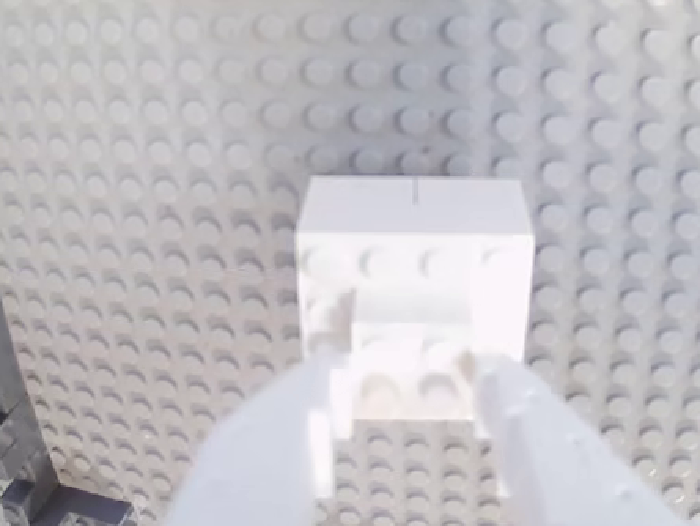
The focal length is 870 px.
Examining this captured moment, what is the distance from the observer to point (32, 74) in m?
0.162

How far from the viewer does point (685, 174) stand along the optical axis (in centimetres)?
13.9

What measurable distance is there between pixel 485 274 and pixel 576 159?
0.124 feet

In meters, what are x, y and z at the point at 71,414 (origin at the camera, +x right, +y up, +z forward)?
(-0.071, -0.040, 0.205)

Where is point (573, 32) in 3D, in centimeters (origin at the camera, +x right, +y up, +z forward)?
(3.6, 3.7, 13.3)

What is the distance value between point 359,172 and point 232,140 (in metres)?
0.025

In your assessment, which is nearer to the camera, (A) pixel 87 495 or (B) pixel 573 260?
(B) pixel 573 260

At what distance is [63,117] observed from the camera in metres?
0.165

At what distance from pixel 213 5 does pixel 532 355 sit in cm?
8.9

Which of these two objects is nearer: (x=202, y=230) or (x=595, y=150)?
(x=595, y=150)

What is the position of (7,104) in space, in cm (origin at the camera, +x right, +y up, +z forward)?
(-7.4, 3.2, 16.7)

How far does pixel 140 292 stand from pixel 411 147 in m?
0.068

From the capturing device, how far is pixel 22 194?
177 mm

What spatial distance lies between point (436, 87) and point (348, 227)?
0.039m

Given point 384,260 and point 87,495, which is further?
point 87,495

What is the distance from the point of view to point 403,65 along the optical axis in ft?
0.468

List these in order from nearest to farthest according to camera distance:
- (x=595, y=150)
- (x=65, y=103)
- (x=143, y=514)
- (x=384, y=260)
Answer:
(x=384, y=260) → (x=595, y=150) → (x=65, y=103) → (x=143, y=514)

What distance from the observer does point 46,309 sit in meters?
0.191

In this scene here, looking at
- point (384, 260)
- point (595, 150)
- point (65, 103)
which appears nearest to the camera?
point (384, 260)

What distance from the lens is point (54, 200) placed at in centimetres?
17.5

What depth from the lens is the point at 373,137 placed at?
151 millimetres

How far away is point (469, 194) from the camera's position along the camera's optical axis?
128mm
